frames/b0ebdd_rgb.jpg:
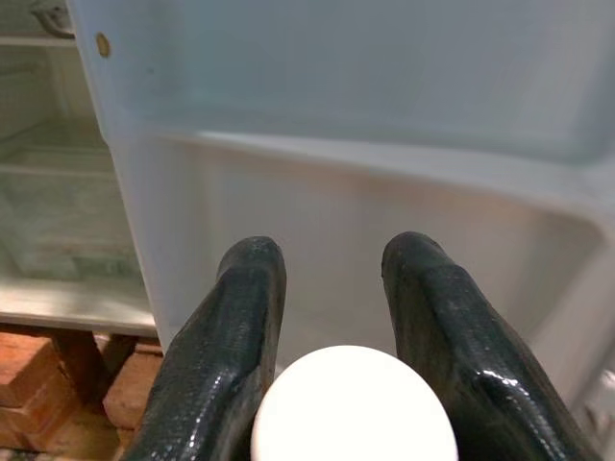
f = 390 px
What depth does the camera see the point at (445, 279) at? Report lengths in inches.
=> The estimated depth of the point at (445, 279) from the camera is 3 in.
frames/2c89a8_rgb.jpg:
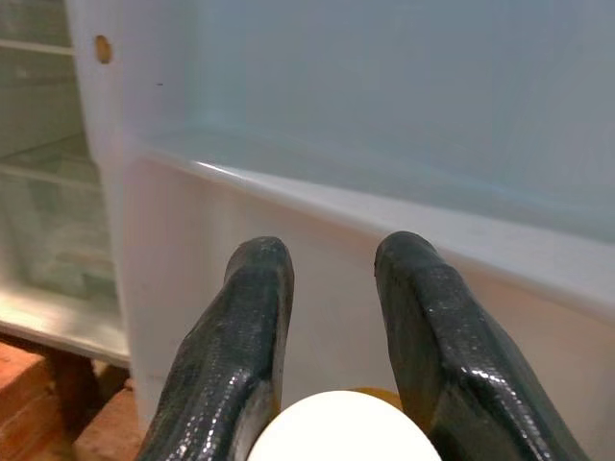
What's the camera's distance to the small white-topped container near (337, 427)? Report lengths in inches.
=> From the look of it, the small white-topped container near (337, 427) is 2 in from the camera.
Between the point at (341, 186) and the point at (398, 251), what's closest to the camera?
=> In this photo, of the point at (341, 186) and the point at (398, 251), the one closer to the camera is the point at (398, 251).
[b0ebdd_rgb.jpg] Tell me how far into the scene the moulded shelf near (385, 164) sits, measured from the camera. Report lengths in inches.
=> The image puts the moulded shelf near (385, 164) at a depth of 9 in.
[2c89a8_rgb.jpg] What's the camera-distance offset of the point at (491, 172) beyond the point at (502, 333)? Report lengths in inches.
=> From the camera, the point at (491, 172) is more distant than the point at (502, 333) by 5 in.
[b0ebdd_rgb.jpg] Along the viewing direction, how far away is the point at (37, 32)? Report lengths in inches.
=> Relative to the camera, the point at (37, 32) sits at a depth of 19 in.
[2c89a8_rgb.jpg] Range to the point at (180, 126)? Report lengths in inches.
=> The camera is separated from the point at (180, 126) by 10 in.
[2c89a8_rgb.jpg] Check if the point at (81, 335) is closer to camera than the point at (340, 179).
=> No.
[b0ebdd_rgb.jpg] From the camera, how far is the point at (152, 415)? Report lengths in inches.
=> The scene depth at the point at (152, 415) is 2 in.
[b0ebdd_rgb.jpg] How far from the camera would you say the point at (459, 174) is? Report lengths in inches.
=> The point at (459, 174) is at a depth of 8 in.
